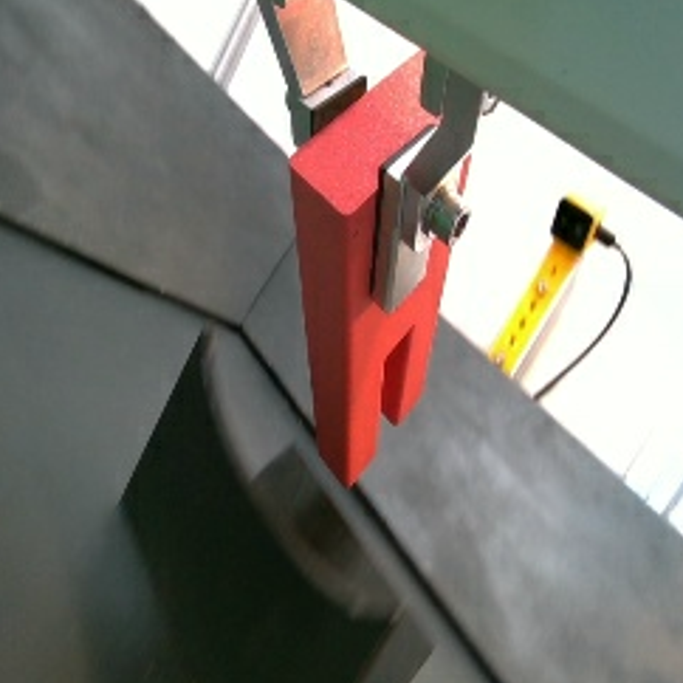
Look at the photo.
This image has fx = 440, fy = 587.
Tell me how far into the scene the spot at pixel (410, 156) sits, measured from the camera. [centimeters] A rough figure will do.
12 centimeters or so.
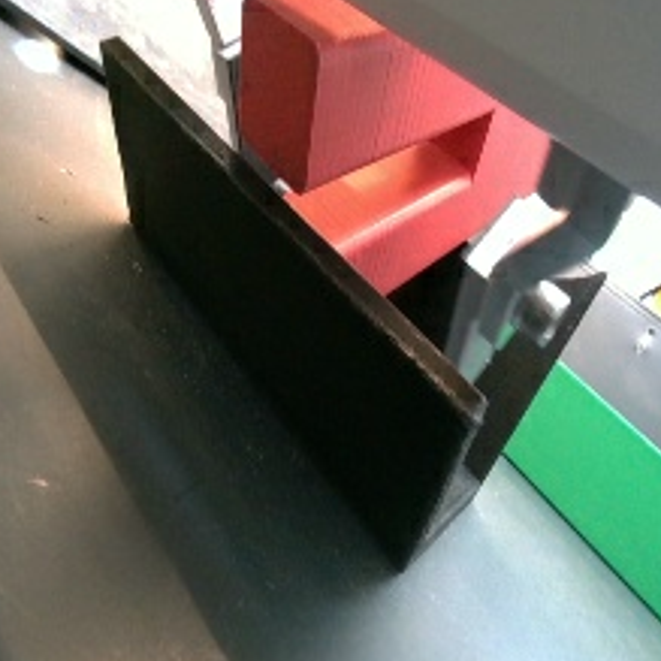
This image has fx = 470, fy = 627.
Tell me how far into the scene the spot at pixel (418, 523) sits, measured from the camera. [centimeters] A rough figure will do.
9 centimeters or so.
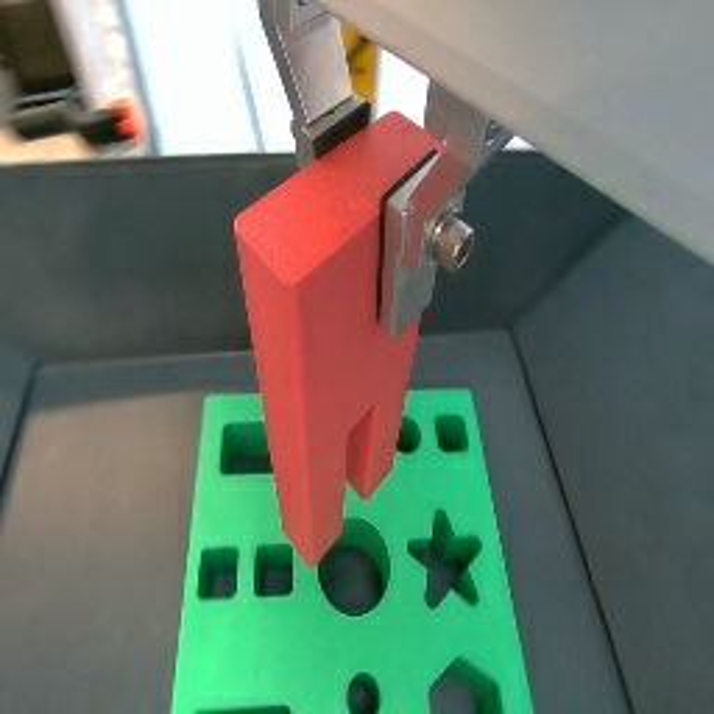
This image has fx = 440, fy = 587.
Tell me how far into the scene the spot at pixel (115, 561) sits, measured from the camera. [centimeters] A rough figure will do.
35 centimeters or so.
